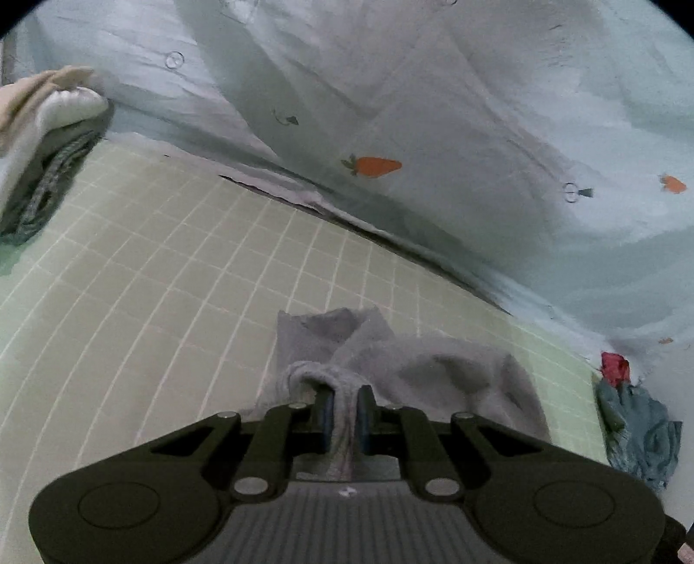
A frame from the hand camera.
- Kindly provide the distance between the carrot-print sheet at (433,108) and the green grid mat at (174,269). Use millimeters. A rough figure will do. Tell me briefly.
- Around 322 mm, point to point.
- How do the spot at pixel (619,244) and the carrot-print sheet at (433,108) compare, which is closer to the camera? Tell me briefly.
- Looks like the carrot-print sheet at (433,108).
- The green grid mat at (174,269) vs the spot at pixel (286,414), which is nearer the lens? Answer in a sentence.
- The spot at pixel (286,414) is in front.
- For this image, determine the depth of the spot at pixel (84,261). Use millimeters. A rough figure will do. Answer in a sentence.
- It's 238 mm away.
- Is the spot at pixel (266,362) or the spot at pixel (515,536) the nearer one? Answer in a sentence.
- The spot at pixel (515,536) is closer.
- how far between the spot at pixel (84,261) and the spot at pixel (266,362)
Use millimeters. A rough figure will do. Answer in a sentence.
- My estimate is 213 mm.
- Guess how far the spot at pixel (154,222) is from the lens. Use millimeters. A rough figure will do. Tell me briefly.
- 305 mm from the camera.
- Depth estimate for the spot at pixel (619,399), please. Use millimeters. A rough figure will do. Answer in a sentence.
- Its depth is about 523 mm.
